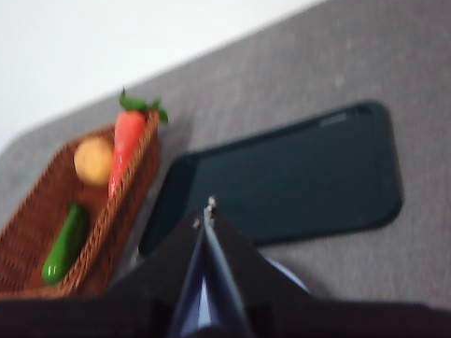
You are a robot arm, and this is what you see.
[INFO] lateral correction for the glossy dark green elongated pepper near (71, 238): left
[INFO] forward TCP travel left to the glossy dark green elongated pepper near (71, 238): 306 millimetres
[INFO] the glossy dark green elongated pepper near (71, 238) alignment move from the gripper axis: left 153 millimetres / down 213 millimetres
